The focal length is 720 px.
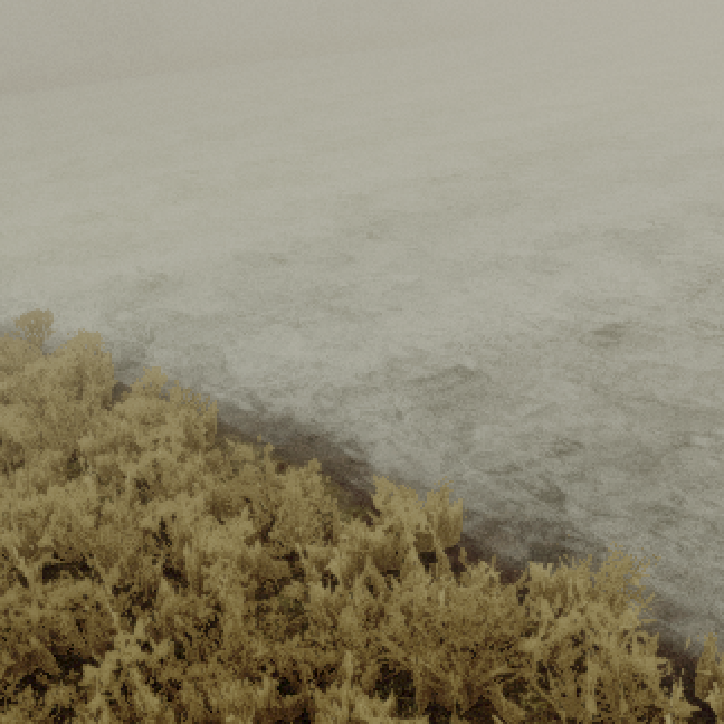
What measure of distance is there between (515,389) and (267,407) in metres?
2.42

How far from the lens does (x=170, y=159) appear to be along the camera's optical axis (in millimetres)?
20223

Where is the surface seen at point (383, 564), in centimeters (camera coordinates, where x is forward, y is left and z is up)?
(506, -11, -132)

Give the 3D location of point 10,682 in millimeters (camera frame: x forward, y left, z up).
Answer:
(4042, 1990, -1785)

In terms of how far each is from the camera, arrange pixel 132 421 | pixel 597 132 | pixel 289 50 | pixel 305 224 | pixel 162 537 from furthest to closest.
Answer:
pixel 289 50 → pixel 597 132 → pixel 305 224 → pixel 132 421 → pixel 162 537

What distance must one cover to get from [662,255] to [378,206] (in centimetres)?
512

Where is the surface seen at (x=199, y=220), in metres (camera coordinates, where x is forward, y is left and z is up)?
(13.62, 3.22, 2.82)

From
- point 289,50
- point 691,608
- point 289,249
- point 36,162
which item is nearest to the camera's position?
point 691,608

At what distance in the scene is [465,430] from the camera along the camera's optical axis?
22.1ft

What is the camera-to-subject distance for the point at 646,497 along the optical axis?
19.3 feet

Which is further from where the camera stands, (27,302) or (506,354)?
(27,302)

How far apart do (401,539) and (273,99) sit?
93.9 feet

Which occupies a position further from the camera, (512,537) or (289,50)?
(289,50)

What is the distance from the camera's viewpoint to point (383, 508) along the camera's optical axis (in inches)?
202

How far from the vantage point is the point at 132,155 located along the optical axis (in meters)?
21.6

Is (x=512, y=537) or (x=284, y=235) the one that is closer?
(x=512, y=537)

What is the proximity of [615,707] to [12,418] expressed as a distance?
197 inches

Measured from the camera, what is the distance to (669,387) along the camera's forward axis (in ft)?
23.7

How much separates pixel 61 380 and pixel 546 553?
4748 mm

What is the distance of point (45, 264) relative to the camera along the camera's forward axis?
11.8m

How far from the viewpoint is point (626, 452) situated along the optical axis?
638cm

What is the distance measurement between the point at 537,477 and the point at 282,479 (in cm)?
208
